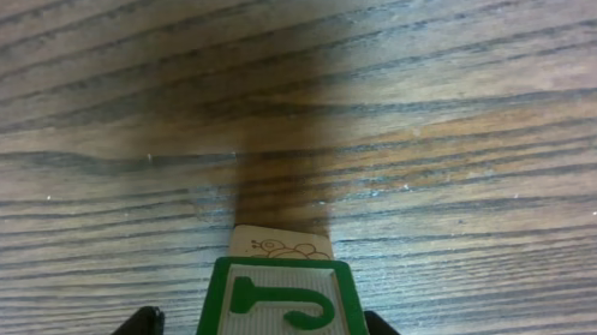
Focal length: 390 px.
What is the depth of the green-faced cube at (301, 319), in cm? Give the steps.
Physical span ≈ 3.2 cm
Edges: (199, 320), (362, 319)
Apparent span = √((362 - 199)² + (320 - 319)²) = 163 px
Distance = focal length · physical span / apparent span = 390 · 3.2 / 163 = 7.7 cm
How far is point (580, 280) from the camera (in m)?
0.12
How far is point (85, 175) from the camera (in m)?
0.11
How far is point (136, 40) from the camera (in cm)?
9.9
